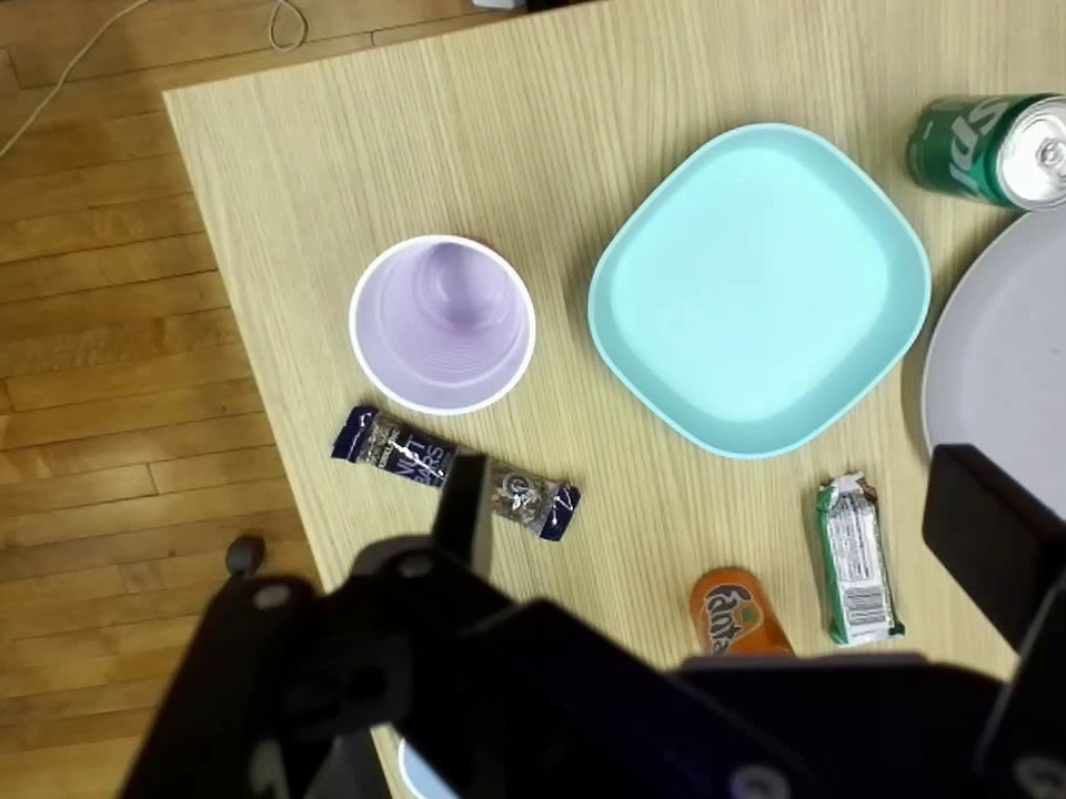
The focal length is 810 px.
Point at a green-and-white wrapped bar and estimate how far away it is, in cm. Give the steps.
Position in the image: (857, 559)
Opposite edges: (820, 566), (884, 553)
Size in pixels = √((884 − 820)² + (566 − 553)²) = 65 px
Real size ≈ 4.3 cm
Depth = focal length × real size ÷ size in pixels = 810 × 4.3 ÷ 65 = 53.6 cm
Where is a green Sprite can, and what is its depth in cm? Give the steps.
Position in the image: (971, 151)
Opposite edges: (1006, 95), (1006, 209)
Size in pixels = 209 − 95 = 114 px
Real size ≈ 5.7 cm
Depth = focal length × real size ÷ size in pixels = 810 × 5.7 ÷ 114 = 40.5 cm
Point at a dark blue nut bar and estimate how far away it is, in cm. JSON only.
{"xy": [410, 448], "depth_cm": 53.8}
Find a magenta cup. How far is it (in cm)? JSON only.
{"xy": [445, 325], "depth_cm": 51.5}
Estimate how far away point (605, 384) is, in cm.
54.2
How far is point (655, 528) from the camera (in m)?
0.573
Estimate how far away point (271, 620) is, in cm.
10.3
